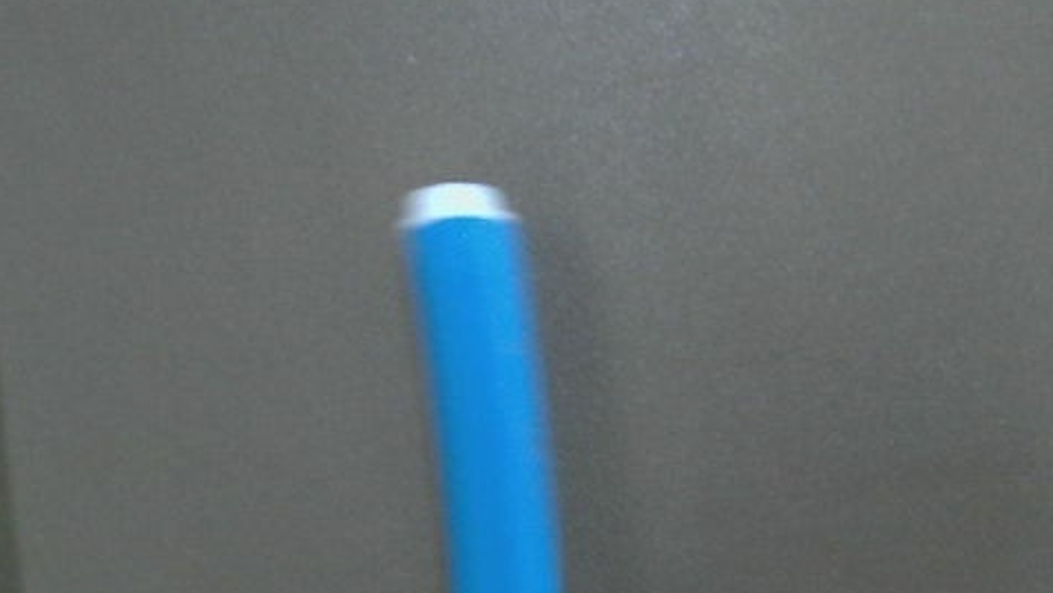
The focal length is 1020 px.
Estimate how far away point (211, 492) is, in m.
0.160
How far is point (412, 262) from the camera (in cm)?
15.4
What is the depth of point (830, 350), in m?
0.154
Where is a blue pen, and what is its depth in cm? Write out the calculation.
Pixel: (463, 235)
Opposite edges: (450, 559), (558, 550)
Size in pixels = sqrt((558 - 450)^2 + (559 - 550)^2) = 108 px
Physical size: about 1.6 cm
Distance = focal length * physical size / size in pixels = 1020 * 1.6 / 108 = 15.1 cm
